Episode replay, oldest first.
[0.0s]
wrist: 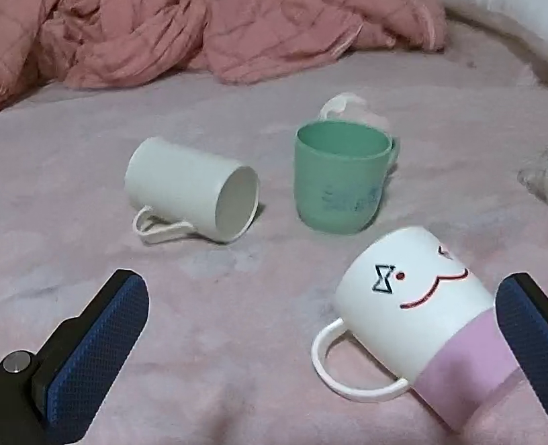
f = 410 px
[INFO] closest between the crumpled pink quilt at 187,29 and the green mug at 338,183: The green mug.
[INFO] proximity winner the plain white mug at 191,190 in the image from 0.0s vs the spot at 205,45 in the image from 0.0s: The plain white mug at 191,190 in the image from 0.0s.
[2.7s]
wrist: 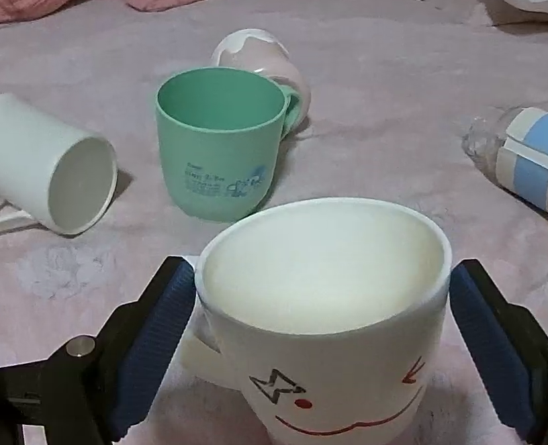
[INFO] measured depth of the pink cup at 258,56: 33.8 centimetres.
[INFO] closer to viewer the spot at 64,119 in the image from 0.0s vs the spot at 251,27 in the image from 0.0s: The spot at 64,119 in the image from 0.0s.
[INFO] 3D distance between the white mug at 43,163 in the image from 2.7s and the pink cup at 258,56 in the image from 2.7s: 20.3 centimetres.
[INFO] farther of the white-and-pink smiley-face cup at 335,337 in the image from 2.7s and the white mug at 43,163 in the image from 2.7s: The white mug.
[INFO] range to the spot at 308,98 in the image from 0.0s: 75.7 centimetres.
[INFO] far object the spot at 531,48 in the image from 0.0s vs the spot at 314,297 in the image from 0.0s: The spot at 531,48 in the image from 0.0s.
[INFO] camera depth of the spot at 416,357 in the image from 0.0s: 19.3 centimetres.
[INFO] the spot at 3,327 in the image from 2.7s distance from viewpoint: 20.7 centimetres.
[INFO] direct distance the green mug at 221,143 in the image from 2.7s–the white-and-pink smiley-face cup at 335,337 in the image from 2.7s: 17.3 centimetres.
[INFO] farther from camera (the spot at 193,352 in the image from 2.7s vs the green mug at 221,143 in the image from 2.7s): The green mug at 221,143 in the image from 2.7s.
